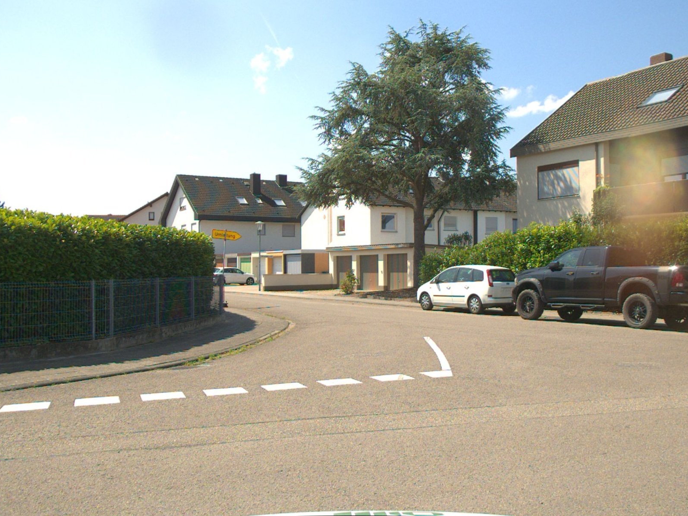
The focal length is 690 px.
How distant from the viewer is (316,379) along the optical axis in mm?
9329

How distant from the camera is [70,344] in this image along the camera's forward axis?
12.5 metres

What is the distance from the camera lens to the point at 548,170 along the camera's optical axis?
1274 inches

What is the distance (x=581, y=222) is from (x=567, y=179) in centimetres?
640

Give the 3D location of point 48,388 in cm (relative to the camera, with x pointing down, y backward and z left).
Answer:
(171, -960, 406)

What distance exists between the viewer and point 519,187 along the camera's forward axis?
1333 inches

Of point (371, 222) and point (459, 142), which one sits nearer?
point (459, 142)

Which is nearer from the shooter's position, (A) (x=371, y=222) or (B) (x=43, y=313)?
(B) (x=43, y=313)

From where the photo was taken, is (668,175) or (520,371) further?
(668,175)

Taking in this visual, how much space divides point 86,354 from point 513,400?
8.31m

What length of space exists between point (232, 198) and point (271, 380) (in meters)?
64.8

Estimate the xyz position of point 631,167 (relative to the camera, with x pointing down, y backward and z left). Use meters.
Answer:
(-3.76, -29.95, -12.48)

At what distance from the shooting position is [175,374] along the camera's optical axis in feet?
34.7

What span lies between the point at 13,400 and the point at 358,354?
5704 mm

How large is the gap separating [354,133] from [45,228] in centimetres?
2226

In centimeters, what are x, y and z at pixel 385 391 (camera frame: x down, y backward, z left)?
(149, -815, -48)

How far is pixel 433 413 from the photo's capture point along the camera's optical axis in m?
7.04

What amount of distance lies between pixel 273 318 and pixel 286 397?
559 inches

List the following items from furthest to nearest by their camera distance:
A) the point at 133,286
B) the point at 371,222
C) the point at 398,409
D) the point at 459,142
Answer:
the point at 371,222
the point at 459,142
the point at 133,286
the point at 398,409

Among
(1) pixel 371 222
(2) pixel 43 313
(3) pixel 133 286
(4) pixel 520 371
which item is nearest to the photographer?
(4) pixel 520 371

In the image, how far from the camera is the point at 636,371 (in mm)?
9512

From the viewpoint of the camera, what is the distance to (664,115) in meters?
27.3

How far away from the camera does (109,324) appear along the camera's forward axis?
546 inches
